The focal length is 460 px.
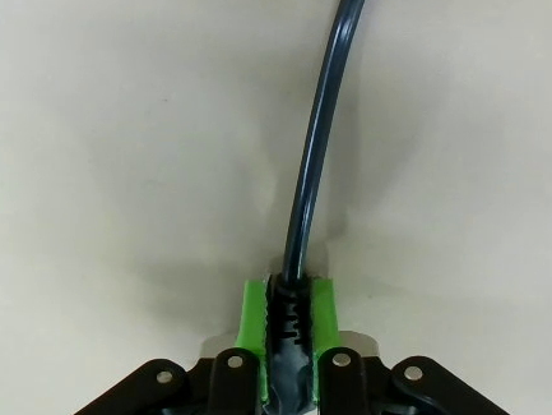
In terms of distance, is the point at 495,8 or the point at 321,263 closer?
the point at 495,8

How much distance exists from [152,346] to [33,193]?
0.255 feet

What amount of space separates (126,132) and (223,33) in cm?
4.5

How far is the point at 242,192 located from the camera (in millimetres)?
150

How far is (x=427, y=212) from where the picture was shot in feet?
0.486

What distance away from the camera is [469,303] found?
0.162m

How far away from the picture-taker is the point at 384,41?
0.126 m

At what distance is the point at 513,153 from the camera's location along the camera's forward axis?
137 millimetres

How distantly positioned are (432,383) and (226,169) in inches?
3.52

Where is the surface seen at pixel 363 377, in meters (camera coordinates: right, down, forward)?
(0.020, 0.038, 0.098)

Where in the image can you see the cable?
[316,174]

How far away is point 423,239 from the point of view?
15.2cm

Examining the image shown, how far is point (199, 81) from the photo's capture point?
136 millimetres

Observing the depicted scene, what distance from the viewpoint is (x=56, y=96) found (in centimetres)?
14.0

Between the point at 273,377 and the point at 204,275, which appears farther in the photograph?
the point at 204,275

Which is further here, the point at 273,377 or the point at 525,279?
the point at 525,279

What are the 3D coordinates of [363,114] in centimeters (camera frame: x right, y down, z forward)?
(2.7, -2.8, 13.6)

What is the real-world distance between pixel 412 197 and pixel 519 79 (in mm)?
52
